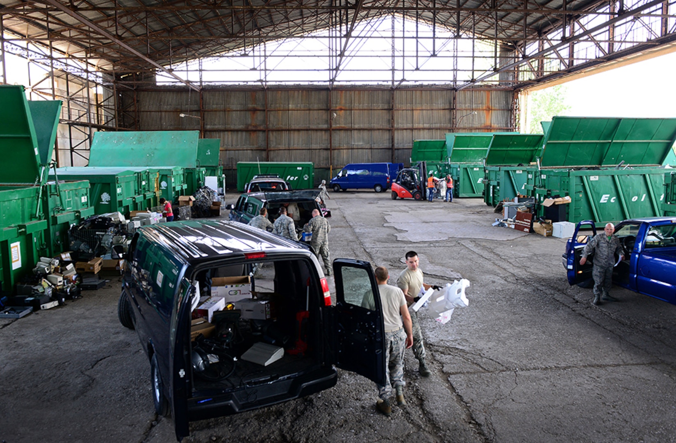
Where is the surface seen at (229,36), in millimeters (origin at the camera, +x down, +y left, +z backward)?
(-8608, 5033, -21688)

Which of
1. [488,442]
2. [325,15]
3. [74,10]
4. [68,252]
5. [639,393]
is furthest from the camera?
[325,15]

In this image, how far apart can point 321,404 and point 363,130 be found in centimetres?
3134

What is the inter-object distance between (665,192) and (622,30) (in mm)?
15722

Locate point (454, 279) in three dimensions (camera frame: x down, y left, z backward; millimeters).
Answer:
(1154, -2333, -9344)

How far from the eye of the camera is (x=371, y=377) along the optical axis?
425cm

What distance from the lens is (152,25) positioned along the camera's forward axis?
25.3 m

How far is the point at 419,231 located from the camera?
14820mm

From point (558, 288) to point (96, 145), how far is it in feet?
57.5

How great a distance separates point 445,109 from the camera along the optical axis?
34844 millimetres

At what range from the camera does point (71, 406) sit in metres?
4.64

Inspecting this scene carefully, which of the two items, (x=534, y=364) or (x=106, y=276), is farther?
(x=106, y=276)

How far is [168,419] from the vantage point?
4340 millimetres

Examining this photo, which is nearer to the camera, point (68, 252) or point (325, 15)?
point (68, 252)

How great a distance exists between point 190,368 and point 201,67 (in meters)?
32.7

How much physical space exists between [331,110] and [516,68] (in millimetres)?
13700

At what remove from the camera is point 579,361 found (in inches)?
220

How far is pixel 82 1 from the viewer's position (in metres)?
17.5

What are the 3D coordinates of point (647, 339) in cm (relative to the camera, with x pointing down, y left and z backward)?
(157, -415, -625)

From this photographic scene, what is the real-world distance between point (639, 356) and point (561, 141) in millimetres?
10760

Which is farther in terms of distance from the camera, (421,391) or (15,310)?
(15,310)

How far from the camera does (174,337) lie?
3533 millimetres

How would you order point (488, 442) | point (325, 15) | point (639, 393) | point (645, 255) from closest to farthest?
point (488, 442) < point (639, 393) < point (645, 255) < point (325, 15)
